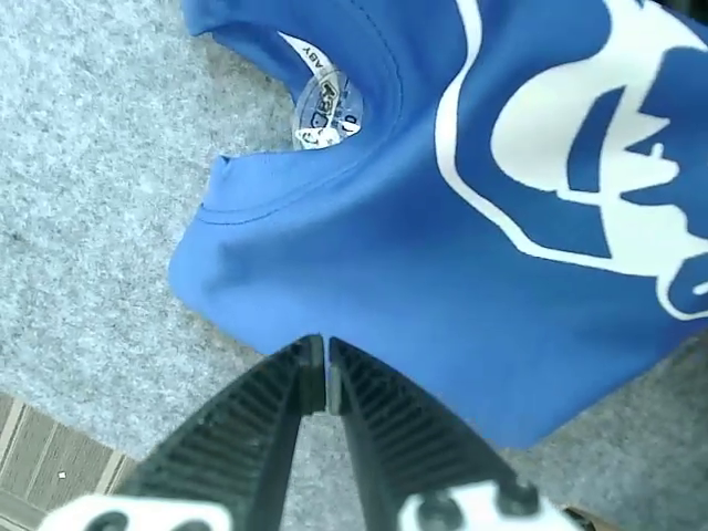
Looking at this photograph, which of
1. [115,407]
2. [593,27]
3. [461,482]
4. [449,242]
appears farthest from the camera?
[115,407]

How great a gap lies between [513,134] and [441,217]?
32 mm

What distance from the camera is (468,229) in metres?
0.15

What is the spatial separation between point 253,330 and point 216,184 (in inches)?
2.12

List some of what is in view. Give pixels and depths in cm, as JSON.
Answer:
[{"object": "little label", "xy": [322, 105], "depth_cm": 17.4}]

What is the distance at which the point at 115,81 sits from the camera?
0.20 metres

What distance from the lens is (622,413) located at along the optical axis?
0.21 m

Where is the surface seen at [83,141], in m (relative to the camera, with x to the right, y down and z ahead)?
(-0.111, -0.052, 0.206)

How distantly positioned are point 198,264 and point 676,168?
5.94 inches

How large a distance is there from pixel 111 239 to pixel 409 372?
14.0 cm

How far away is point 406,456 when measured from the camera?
0.296ft

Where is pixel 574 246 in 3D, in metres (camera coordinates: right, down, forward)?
(0.066, -0.006, 0.149)

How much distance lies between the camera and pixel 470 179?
0.14 meters

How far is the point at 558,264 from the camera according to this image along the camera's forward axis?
154 millimetres

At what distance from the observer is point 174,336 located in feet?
0.74

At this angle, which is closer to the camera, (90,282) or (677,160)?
(677,160)

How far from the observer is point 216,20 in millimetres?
170

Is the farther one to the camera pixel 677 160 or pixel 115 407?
pixel 115 407
